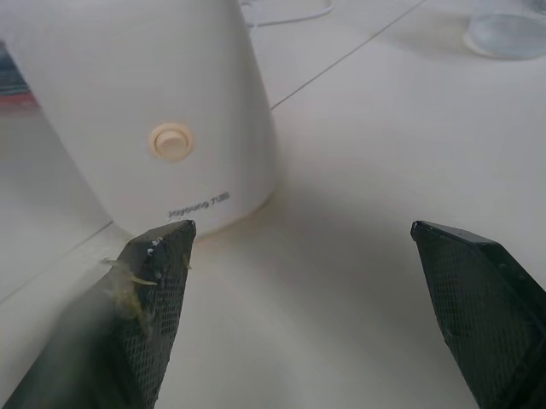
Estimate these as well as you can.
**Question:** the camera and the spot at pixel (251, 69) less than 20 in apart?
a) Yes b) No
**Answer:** a

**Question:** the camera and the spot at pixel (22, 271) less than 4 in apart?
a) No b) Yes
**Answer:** a

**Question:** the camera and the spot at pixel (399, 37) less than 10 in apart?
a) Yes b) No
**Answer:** b

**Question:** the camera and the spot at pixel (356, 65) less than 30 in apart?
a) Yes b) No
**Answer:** a

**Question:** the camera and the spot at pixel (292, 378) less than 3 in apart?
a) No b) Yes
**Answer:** a

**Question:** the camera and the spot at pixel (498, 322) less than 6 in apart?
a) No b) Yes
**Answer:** b

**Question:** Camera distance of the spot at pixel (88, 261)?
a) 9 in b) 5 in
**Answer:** a

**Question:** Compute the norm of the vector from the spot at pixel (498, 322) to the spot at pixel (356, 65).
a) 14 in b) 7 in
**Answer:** a

